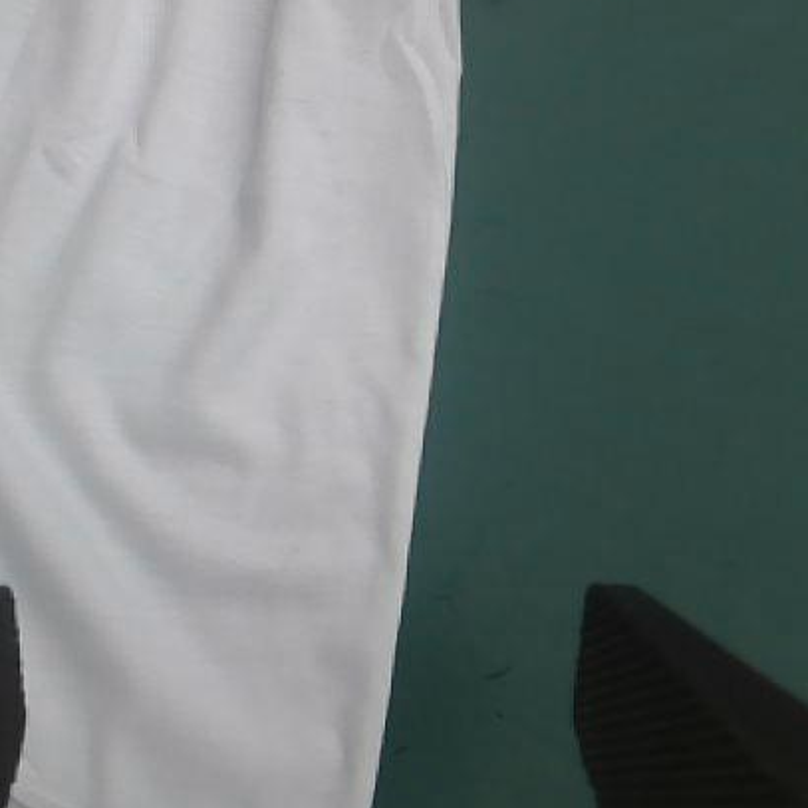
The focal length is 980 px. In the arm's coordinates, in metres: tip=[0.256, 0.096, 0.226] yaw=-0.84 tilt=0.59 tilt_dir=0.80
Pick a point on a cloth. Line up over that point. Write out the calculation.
Cloth: pixel (48, 265)
Where the gripper would land: (306, 636)
Gap right in the picture ≈ -0.076 m
Gap up in the picture ≈ 0.103 m
Picture right, in the arm's axes = (cos(yaw), sin(yaw)) = (cos(-0.84), sin(-0.84)) = (0.667, -0.745)
Picture up, in the arm's axes = (-sin(yaw), cos(yaw)) = (0.745, 0.667)
Move = gap right × picture right + gap up × picture up = -0.076 × (0.667, -0.745) + 0.103 × (0.745, 0.667) = (0.026, 0.125) m
Goal = tip + move = (0.256, 0.096) + (0.026, 0.125) = (0.282, 0.221) m
Distance to move = √(0.026² + 0.125²) = 0.128 m
Lined up already (within 0.02 m)? 0.128 ≥ 0.02, so no
